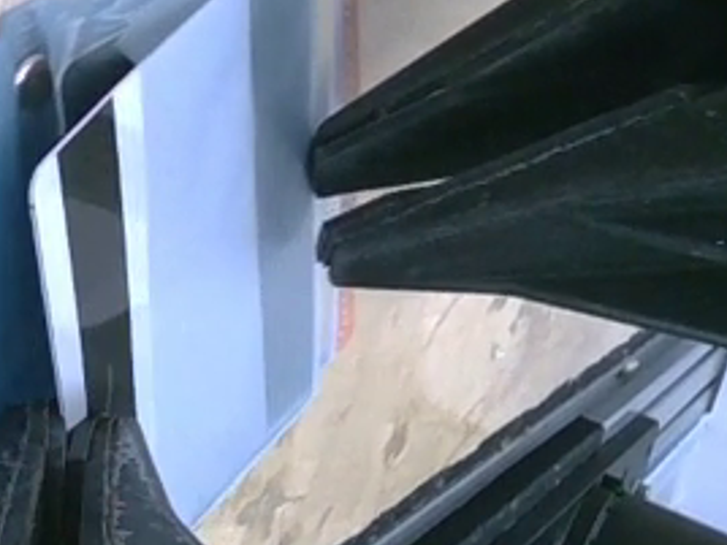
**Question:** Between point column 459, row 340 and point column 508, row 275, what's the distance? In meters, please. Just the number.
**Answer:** 0.161

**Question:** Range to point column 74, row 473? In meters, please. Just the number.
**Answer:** 0.116

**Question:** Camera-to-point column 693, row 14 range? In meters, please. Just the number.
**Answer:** 0.173

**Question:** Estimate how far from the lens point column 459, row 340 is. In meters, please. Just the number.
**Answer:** 0.336

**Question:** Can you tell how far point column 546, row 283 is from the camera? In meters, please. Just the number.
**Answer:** 0.181

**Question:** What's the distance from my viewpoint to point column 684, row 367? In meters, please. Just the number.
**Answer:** 0.655

